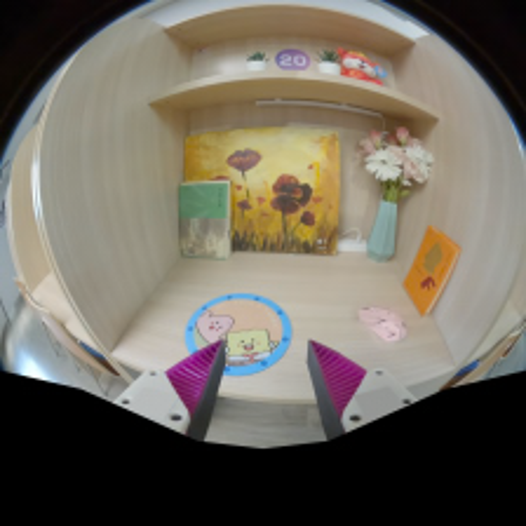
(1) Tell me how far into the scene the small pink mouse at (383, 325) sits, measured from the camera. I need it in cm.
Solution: approximately 34.8 centimetres
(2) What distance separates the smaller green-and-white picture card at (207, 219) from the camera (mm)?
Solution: approximately 603 millimetres
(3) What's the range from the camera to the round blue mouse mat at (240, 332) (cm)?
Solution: approximately 39.0 centimetres
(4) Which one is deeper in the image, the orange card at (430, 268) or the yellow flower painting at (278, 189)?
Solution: the yellow flower painting
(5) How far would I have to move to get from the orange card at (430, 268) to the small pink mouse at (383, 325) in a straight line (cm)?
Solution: approximately 19.5 centimetres
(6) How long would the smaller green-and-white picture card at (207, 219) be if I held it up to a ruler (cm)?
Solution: approximately 23.6 centimetres
